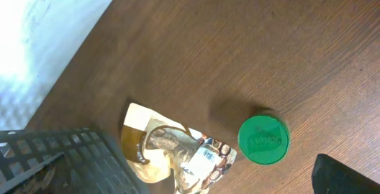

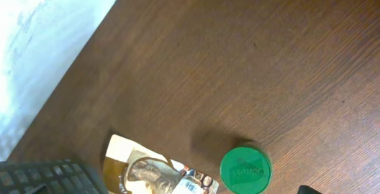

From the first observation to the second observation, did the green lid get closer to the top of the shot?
no
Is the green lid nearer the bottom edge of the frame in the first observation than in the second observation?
no
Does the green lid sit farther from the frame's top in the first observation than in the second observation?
no
